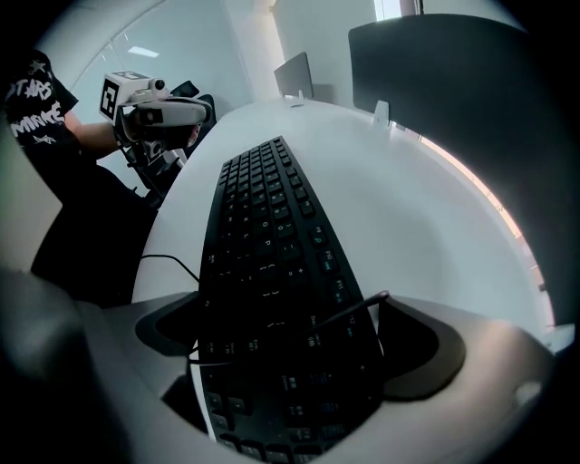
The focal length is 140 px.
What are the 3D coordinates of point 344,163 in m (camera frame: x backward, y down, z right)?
(-0.185, -0.099, 0.082)

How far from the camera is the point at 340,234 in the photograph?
0.13 metres

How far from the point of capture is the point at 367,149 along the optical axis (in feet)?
0.65

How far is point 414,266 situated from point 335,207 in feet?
0.32

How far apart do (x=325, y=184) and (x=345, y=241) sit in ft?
0.27

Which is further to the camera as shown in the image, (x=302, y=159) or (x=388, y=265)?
(x=302, y=159)

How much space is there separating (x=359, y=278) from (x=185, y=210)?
0.28 meters

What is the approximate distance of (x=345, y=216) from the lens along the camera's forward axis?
136mm

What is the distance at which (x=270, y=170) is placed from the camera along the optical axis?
156 mm

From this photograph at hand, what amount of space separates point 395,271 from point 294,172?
139 millimetres

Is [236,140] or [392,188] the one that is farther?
[236,140]

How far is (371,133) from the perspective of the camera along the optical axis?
9.12 inches

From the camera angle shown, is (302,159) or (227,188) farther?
(302,159)

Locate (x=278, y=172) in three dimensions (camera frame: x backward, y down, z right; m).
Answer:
(-0.154, -0.067, -0.013)

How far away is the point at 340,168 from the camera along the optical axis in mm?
181

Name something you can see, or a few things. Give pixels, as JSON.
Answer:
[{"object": "thin cable", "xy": [174, 258]}]

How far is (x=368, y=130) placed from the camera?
24.4cm

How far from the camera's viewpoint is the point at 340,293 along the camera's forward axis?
0.09m
